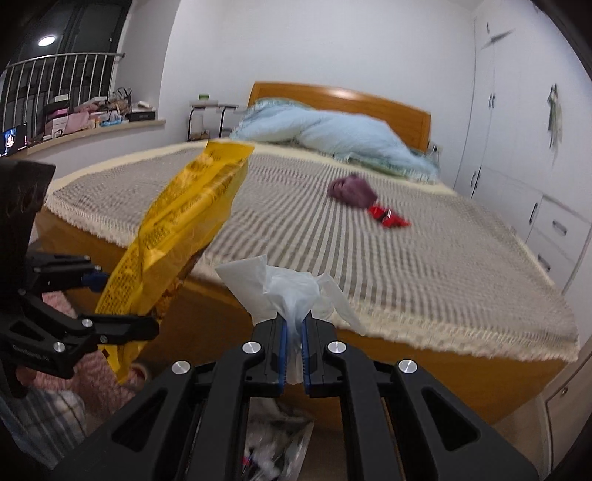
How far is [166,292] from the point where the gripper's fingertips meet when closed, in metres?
0.086

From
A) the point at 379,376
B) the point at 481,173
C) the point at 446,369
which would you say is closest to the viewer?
the point at 379,376

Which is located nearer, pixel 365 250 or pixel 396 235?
pixel 365 250

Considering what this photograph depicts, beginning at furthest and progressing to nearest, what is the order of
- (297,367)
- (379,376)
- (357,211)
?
(357,211), (297,367), (379,376)

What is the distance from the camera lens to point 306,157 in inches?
43.79

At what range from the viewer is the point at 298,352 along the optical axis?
0.102 m

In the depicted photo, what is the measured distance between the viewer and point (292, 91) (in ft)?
5.859

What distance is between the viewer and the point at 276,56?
169.4cm

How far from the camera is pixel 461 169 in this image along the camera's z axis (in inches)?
65.48

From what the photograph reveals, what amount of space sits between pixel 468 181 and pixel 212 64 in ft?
9.405

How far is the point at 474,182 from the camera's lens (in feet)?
4.687

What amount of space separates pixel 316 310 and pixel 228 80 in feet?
8.617

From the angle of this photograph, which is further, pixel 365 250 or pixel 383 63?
pixel 383 63

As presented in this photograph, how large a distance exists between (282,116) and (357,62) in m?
1.024

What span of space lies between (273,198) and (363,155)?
2.904 ft

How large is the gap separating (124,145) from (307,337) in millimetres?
1955

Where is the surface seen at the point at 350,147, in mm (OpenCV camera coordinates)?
(306, -540, 1145)

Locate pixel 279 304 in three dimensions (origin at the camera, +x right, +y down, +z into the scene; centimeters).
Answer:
(-0.7, 2.8, 10.5)

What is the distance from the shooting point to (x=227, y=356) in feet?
0.232

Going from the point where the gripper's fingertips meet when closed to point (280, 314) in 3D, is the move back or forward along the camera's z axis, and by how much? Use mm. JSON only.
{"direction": "back", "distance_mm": 31}

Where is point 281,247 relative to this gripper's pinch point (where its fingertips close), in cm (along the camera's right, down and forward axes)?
(-1.7, -3.4, 15.1)

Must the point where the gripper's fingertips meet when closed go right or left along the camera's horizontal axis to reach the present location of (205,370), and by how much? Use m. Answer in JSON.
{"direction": "left", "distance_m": 0.033}

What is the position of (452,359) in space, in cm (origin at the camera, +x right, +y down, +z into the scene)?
(17.9, 12.9, 18.9)

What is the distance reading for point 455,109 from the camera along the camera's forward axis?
4.852 feet

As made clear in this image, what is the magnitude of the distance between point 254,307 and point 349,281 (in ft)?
0.505

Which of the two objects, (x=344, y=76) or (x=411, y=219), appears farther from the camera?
(x=344, y=76)

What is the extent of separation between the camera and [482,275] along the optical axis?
0.299m
